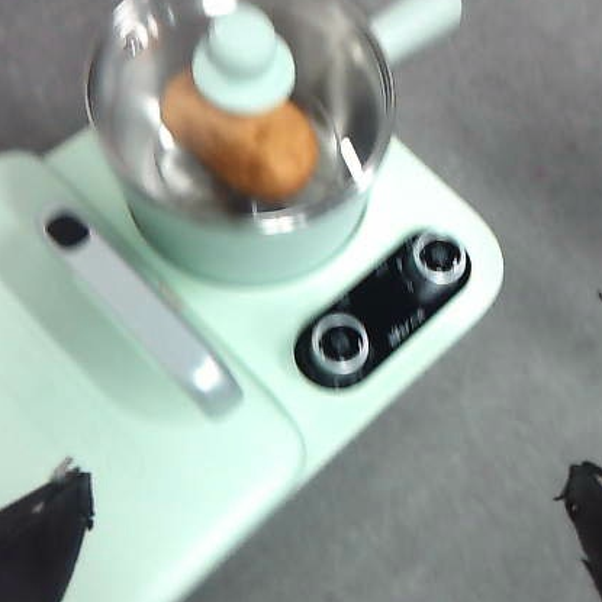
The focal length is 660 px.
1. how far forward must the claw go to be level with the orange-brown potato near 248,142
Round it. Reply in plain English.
About 0.24 m along the axis.
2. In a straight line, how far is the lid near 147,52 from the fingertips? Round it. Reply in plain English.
Approximately 0.30 m.
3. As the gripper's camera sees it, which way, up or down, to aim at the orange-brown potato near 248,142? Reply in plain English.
Looks like up.
